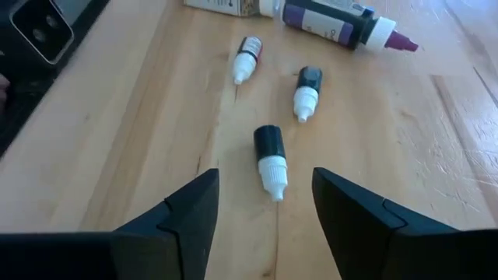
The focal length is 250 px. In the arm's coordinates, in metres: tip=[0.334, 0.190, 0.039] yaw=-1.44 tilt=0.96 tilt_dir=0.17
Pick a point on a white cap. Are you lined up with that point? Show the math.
White cap: at (272, 164)
Where the gripper would land, going straight down: (269, 217)
Error right in the image ≈ 0.003 m
Error up in the image ≈ 0.028 m
Image right, in the arm's axes = (cos(yaw), sin(yaw)) = (cos(-1.44), sin(-1.44)) = (0.130, -0.991)
Image up, in the arm's axes = (-sin(yaw), cos(yaw)) = (0.991, 0.130)
Move = error right × image right + error up × image up = 0.003 × (0.130, -0.991) + 0.028 × (0.991, 0.130) = (0.028, 0.001) m
Goal = tip + move = (0.334, 0.190) + (0.028, 0.001) = (0.362, 0.191) m
Length of the move = √(0.028² + 0.001²) = 0.028 m
Lined up (within 0.02 m)? 0.028 ≥ 0.02, so no
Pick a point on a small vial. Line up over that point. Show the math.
Small vial: at (251, 46)
Where the gripper would land, going straight down: (269, 217)
Error right in the image ≈ -0.009 m
Error up in the image ≈ 0.135 m
Image right, in the arm's axes = (cos(yaw), sin(yaw)) = (cos(-1.44), sin(-1.44)) = (0.130, -0.991)
Image up, in the arm's axes = (-sin(yaw), cos(yaw)) = (0.991, 0.130)
Move = error right × image right + error up × image up = -0.009 × (0.130, -0.991) + 0.135 × (0.991, 0.130) = (0.133, 0.026) m
Goal = tip + move = (0.334, 0.190) + (0.133, 0.026) = (0.467, 0.216) m
Length of the move = √(0.133² + 0.026²) = 0.136 m
Lined up to begin with (within 0.02 m)? 0.136 ≥ 0.02, so no
